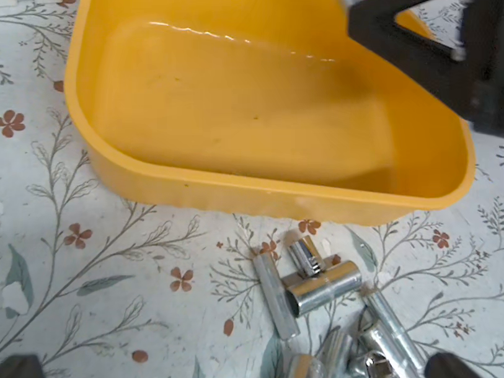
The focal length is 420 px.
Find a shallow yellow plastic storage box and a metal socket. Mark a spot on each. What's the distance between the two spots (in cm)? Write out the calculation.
Shallow yellow plastic storage box: at (231, 106), depth: about 29.6 cm
Metal socket: at (335, 281), depth: about 24.9 cm
Offset in the image plane: about 12.0 cm
Depth offset = 29.6 - 24.9 = 4.7 cm
Total distance = sqrt(offset in the image plane^2 + depth offset^2) = sqrt(12.0^2 + 4.7^2) = 12.9 cm
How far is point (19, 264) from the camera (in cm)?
21.8
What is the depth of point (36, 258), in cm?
22.2
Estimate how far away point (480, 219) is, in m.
0.32
